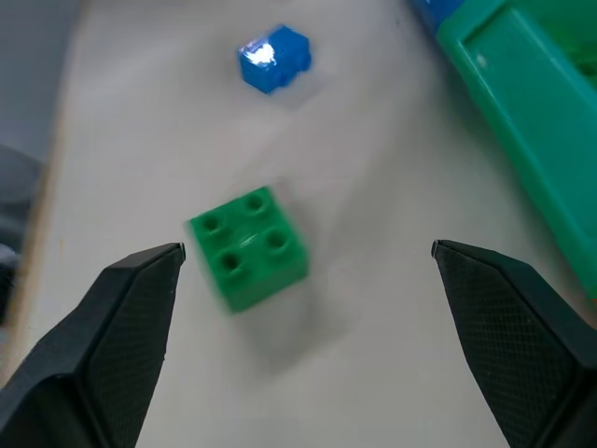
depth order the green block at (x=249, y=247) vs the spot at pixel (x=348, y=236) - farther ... spot at pixel (x=348, y=236)
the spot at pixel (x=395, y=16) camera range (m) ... 0.232
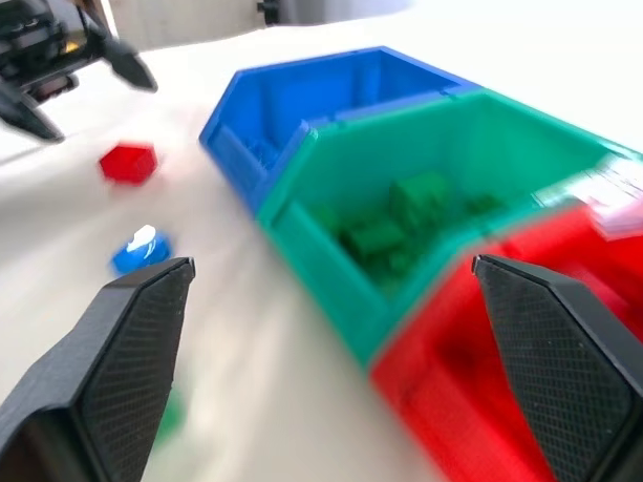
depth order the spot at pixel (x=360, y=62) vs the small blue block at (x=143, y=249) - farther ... spot at pixel (x=360, y=62)
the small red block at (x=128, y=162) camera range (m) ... 0.323
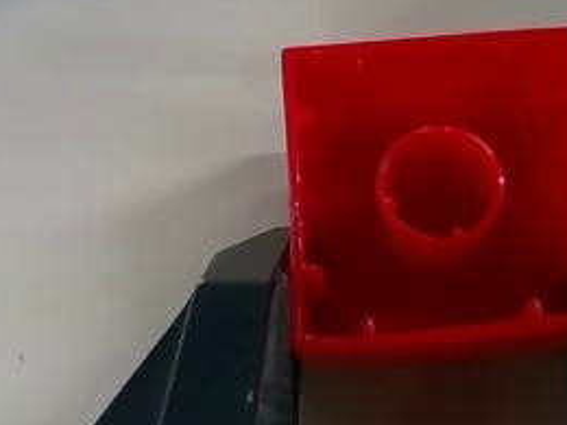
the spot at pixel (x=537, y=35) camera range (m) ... 0.092
